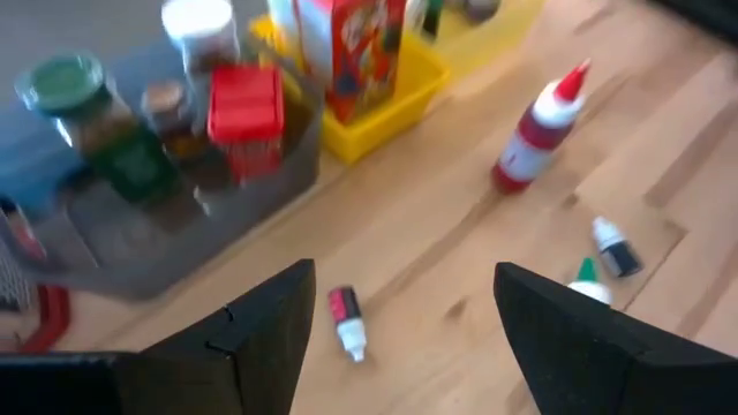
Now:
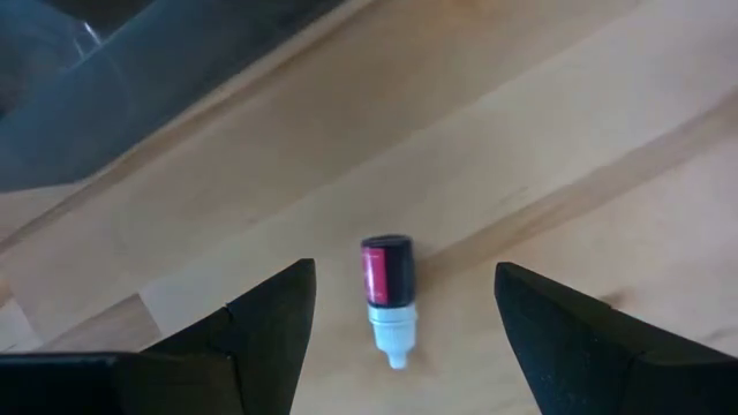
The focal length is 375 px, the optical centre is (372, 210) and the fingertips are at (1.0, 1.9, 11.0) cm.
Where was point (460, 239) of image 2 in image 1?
[378, 290]
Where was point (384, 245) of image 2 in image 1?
[341, 289]
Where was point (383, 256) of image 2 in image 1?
[342, 294]
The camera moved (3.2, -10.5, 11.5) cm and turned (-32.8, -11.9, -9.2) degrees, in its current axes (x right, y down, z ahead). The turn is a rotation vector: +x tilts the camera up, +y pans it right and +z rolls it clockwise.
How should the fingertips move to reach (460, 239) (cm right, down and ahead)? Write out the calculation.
In image 1: (378, 290)
Lens distortion: small
Without the rotation = (378, 290) rotated by (32.8, 11.9, 9.2) degrees = (466, 74)
Parallax in y = 74 − 239 = -165 px
Pixels from centre = 74 − 210 = -136 px
Depth = (focal length × move down − pixels from centre × move ahead) / parallax = (375 × (-10.5) − (-136) × 11.5) / (-165) = (-3937.5 − (-1564)) / (-165) = -2373.5 / (-165) = 14.4 cm
Right of the camera = (x − centre x) × depth / focal length = (460 − 372) × 14.4 / 375 = 3.4 cm
Down from the camera = (y − centre y) × depth / focal length = (239 − 210) × 14.4 / 375 = 1.1 cm
From the fingertips = (right, down, depth) − fingertips = (3.4, 1.1, 14.4) − (1.0, 1.9, 11.0) = (2.4, -0.8, 3.4) cm
Would closing now pinch that exact spot? no
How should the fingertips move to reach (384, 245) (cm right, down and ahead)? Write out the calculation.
In image 1: (341, 289)
Lens distortion: small
Without the rotation = (341, 289) rotated by (32.8, 11.9, 9.2) degrees = (427, 67)
Parallax in y = 67 − 245 = -178 px
Pixels from centre = 67 − 210 = -143 px
Depth = (focal length × move down − pixels from centre × move ahead) / parallax = (375 × (-10.5) − (-143) × 11.5) / (-178) = (-3937.5 − (-1644.5)) / (-178) = -2293 / (-178) = 12.9 cm
Right of the camera = (x − centre x) × depth / focal length = (384 − 372) × 12.9 / 375 = 0.4 cm
Down from the camera = (y − centre y) × depth / focal length = (245 − 210) × 12.9 / 375 = 1.2 cm
From the fingertips = (right, down, depth) − fingertips = (0.4, 1.2, 12.9) − (1.0, 1.9, 11.0) = (-0.6, -0.7, 1.9) cm
Would closing now pinch that exact spot? no
